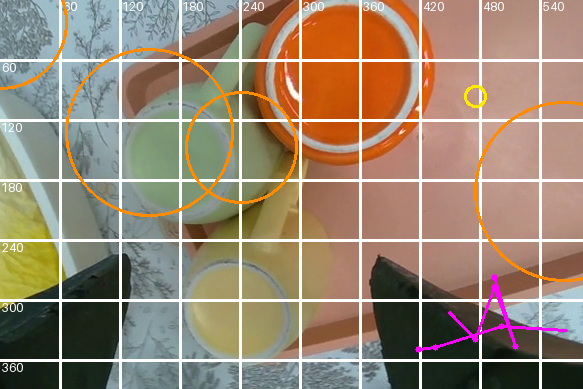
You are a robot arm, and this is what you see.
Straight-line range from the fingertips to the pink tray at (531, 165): 21.3 centimetres.
